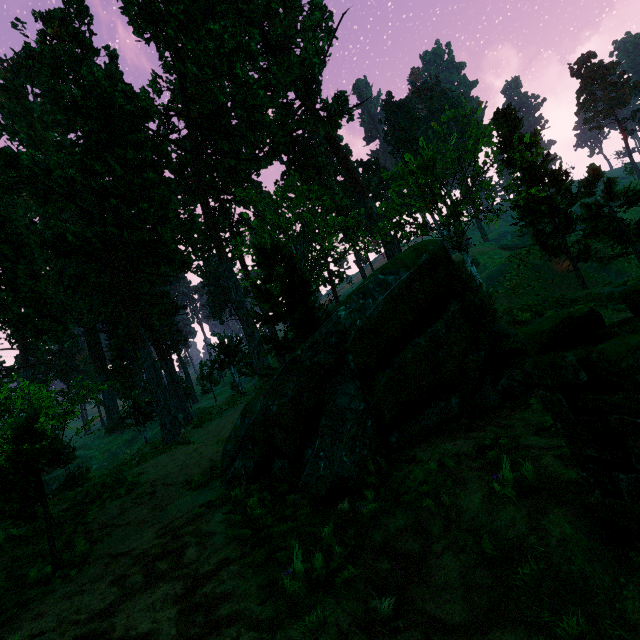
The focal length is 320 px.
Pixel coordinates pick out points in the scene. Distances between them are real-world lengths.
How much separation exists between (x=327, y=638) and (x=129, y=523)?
814 cm

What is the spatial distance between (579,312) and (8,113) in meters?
76.4

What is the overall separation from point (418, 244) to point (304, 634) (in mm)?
8539

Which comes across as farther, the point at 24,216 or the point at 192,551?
the point at 24,216

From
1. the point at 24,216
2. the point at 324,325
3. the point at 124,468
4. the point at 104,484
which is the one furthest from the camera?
the point at 24,216

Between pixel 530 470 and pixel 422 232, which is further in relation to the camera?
pixel 422 232

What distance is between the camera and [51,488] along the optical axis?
2894 centimetres

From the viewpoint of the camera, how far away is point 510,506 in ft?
13.2

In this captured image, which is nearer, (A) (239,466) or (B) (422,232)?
(A) (239,466)

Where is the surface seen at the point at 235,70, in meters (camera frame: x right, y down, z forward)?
(-6.06, -17.88, 22.94)

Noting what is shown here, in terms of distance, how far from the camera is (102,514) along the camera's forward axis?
401 inches

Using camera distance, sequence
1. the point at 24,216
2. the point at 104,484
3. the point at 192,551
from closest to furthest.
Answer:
the point at 192,551 → the point at 104,484 → the point at 24,216

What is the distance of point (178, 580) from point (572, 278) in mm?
34670

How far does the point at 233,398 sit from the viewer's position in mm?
33531

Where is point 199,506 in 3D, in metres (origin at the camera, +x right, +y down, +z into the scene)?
(-2.86, 4.42, 7.58)

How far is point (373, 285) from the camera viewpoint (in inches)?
305

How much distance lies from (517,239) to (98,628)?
196 ft

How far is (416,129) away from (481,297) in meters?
53.5

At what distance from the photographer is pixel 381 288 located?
759cm

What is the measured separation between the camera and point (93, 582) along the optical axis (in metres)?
5.77

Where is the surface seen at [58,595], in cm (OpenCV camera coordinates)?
(-469, 494, 574)

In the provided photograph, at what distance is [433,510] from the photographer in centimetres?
507

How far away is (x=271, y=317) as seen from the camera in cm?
1012
